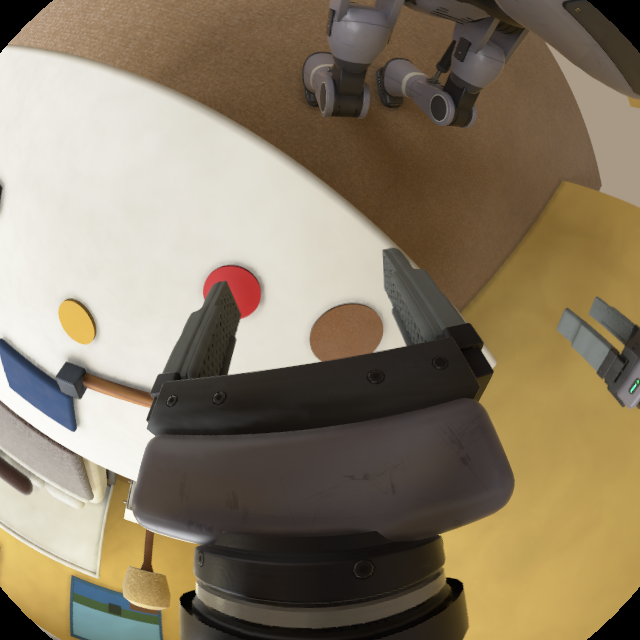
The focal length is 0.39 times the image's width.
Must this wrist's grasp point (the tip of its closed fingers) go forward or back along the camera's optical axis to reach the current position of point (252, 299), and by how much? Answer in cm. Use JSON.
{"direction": "forward", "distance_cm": 17.6}

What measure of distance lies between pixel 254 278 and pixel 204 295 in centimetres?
7.4

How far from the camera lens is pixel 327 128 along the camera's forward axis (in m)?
0.770

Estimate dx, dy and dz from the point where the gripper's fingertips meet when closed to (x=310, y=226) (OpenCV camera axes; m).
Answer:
(-0.003, -0.093, 0.143)

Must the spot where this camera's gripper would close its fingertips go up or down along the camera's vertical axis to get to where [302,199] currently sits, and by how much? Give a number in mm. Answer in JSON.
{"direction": "up", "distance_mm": 121}

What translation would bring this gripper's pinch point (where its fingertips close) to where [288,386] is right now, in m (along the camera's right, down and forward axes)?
(0.000, 0.040, -0.087)

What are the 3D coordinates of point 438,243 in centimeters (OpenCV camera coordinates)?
(58.5, -37.8, 110.8)

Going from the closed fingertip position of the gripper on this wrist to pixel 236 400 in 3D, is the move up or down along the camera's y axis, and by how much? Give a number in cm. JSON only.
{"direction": "down", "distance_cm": 4.4}

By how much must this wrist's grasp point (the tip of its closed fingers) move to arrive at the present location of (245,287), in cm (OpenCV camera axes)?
(-8.9, -2.0, 16.3)

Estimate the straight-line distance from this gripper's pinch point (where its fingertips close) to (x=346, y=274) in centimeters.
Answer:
19.6

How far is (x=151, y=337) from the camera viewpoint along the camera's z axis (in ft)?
1.109

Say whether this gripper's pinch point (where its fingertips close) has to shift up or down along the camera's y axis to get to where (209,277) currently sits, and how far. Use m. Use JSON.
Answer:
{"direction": "up", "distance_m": 0.033}

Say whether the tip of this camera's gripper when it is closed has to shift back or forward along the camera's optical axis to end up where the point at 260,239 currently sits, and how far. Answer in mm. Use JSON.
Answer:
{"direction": "forward", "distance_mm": 142}

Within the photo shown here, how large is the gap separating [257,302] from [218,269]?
0.070m

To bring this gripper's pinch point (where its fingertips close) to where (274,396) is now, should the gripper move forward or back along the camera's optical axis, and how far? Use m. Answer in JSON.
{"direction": "back", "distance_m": 0.089}

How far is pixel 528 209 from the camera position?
1.049 m

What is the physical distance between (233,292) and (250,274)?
0.108 feet

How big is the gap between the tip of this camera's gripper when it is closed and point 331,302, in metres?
0.208

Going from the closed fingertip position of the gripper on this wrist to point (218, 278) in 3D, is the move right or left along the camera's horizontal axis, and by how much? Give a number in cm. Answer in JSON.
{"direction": "left", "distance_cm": 12.3}

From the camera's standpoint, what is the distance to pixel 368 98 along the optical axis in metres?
0.405
